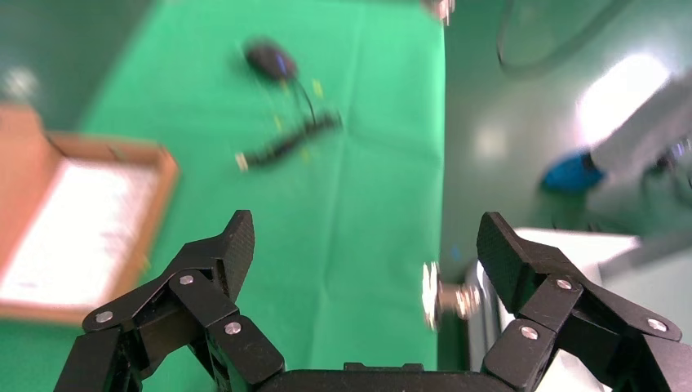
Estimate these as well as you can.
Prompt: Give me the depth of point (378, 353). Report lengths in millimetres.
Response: It's 417 millimetres away.

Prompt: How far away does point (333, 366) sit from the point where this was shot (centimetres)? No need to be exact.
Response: Roughly 41 centimetres.

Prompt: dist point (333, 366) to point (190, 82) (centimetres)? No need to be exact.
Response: approx 52 centimetres

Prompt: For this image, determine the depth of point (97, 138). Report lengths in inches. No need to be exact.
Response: I'd estimate 22 inches.

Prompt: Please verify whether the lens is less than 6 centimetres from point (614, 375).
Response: Nope

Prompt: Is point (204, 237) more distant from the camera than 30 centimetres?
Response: Yep

